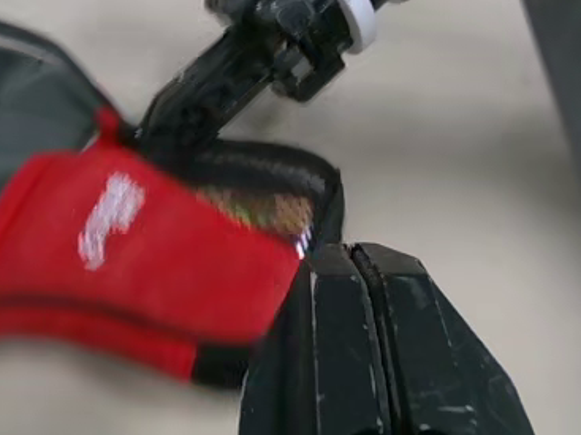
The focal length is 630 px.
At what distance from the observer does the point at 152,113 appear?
0.955 feet

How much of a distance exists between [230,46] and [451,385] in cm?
23.9

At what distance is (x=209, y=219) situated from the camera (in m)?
0.260

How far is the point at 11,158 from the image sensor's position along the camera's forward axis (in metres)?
0.281

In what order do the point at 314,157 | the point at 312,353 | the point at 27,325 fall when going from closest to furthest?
1. the point at 312,353
2. the point at 27,325
3. the point at 314,157

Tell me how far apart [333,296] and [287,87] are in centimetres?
22.9

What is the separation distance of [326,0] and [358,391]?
233mm

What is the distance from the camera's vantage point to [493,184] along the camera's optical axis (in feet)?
1.011

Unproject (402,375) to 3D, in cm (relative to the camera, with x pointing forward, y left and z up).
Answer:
(6.4, -1.2, -1.6)

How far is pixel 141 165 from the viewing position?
269 mm

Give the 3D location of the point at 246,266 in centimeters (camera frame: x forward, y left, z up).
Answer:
(24.5, 1.7, -1.9)

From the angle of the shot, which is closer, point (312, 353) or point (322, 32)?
point (312, 353)

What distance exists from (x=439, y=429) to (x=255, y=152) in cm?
24.0

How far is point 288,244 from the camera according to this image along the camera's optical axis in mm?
258

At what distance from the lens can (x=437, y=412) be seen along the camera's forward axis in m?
0.061

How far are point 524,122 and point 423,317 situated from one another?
30.6cm

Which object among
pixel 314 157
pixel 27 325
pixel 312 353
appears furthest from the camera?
pixel 314 157

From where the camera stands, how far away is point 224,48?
0.281 m

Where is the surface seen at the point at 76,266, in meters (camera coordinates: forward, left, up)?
(0.237, 0.081, -0.019)

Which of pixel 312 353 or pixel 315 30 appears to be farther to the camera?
pixel 315 30

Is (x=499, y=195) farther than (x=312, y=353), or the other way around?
(x=499, y=195)

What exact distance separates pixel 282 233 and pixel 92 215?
0.252 ft

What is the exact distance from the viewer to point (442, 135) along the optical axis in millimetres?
331
